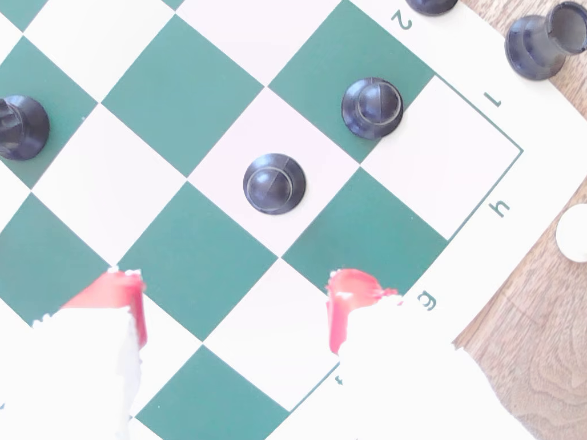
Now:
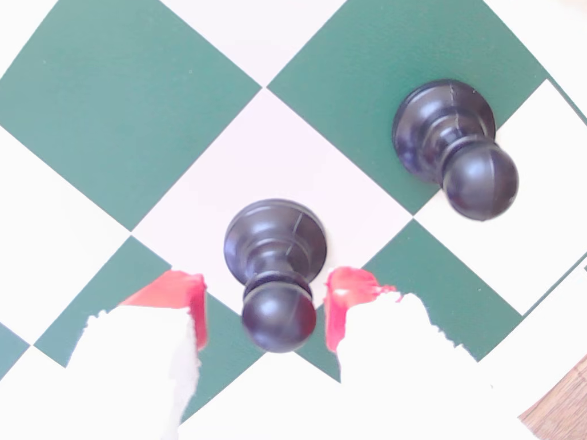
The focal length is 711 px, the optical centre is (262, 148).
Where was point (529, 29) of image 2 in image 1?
[419, 46]
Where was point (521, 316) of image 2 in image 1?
[446, 241]
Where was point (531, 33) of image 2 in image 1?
[421, 48]
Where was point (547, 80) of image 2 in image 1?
[435, 76]
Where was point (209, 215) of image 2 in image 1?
[234, 163]
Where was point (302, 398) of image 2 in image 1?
[298, 307]
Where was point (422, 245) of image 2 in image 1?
[368, 185]
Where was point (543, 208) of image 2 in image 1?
[447, 160]
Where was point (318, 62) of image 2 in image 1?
[295, 71]
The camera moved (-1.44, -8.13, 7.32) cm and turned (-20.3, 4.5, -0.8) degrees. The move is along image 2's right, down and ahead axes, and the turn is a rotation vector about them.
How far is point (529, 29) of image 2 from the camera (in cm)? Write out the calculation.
Same point in image 1: (419, 46)
Lens distortion: too large to triangulate
Depth ≈ 11.7 cm
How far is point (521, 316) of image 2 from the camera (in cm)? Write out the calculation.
Same point in image 1: (446, 241)
Lens distortion: too large to triangulate
Depth ≈ 13.7 cm
